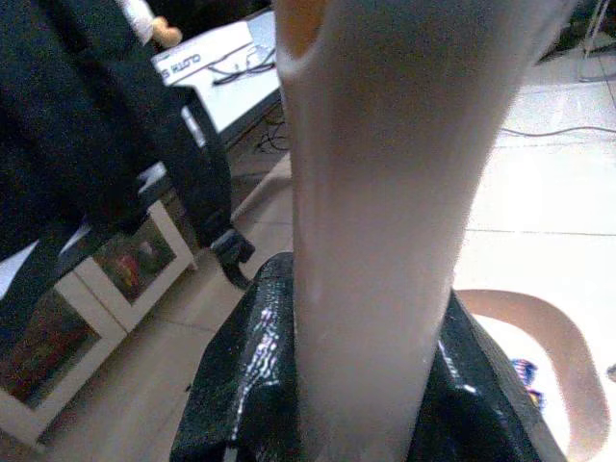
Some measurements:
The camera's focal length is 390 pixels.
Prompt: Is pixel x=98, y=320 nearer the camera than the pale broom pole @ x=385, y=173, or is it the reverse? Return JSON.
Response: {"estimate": "pale broom pole @ x=385, y=173"}

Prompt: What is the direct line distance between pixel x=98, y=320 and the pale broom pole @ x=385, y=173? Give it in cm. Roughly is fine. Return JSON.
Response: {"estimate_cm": 121}

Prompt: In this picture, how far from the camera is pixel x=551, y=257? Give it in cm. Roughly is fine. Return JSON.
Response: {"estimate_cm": 101}

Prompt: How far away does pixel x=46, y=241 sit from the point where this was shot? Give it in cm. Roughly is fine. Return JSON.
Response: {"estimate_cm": 38}

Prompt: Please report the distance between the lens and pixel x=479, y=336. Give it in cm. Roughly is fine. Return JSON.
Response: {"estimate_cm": 6}

